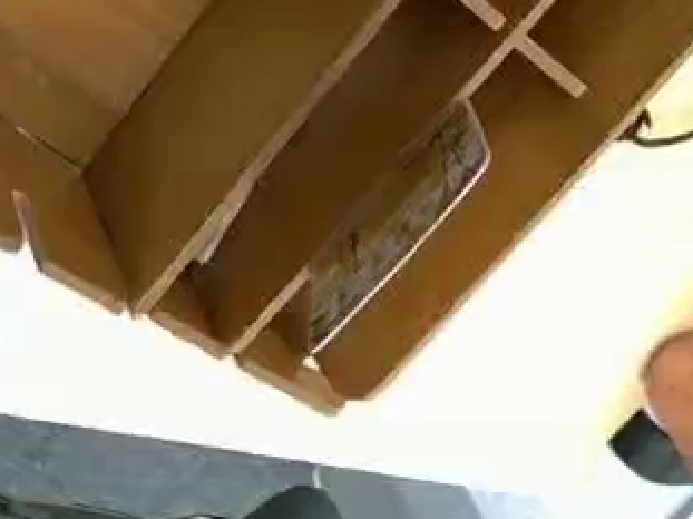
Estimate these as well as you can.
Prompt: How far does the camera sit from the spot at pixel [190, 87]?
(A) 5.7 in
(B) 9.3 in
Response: (B)

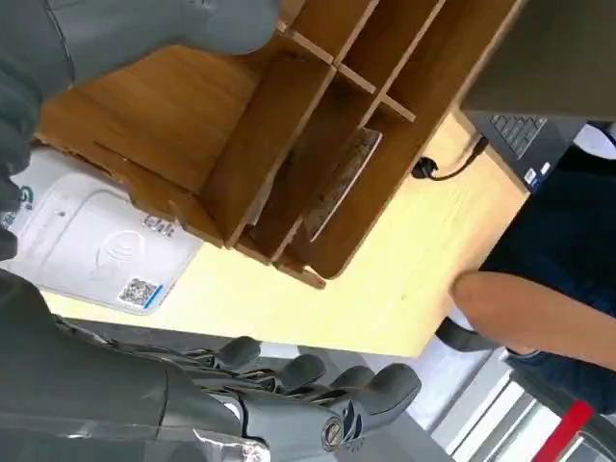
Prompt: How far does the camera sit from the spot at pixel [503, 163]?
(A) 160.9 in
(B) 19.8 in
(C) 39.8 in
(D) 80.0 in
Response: (B)

